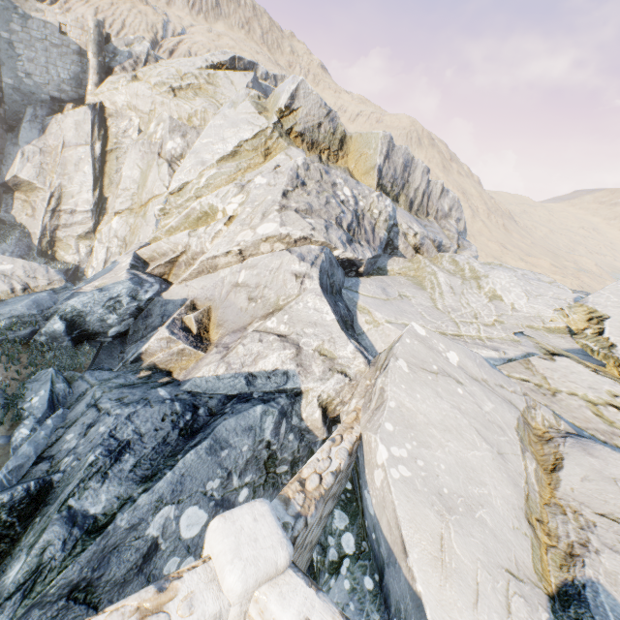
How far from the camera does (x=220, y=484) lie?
5.41m

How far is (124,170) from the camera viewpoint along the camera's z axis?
22.0 metres

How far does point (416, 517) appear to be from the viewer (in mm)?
4043

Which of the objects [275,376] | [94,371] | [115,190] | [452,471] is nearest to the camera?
[452,471]

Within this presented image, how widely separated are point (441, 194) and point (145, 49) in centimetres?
2865

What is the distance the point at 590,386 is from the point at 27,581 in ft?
35.5

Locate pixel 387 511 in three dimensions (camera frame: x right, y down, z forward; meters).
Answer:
(1.09, 2.87, 4.40)

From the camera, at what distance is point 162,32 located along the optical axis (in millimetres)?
54781

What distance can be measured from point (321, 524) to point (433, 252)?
697 inches

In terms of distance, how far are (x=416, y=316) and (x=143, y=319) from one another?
9456mm

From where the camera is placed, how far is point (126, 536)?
14.1 ft

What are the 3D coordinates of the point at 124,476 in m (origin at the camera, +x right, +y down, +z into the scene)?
(-2.92, 2.62, 4.89)

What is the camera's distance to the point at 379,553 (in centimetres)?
464

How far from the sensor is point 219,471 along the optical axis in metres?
5.43

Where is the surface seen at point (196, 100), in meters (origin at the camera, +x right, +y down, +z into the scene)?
(-8.79, -16.20, 23.94)

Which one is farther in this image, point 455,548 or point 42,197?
point 42,197

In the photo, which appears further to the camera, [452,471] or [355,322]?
[355,322]

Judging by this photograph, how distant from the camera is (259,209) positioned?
11516 millimetres

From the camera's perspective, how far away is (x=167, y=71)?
25125 millimetres

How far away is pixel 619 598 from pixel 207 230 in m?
12.9

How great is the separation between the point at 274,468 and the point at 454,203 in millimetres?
28061

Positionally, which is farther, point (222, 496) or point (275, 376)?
point (275, 376)

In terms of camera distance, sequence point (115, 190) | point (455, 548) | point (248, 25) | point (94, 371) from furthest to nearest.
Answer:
point (248, 25)
point (115, 190)
point (94, 371)
point (455, 548)
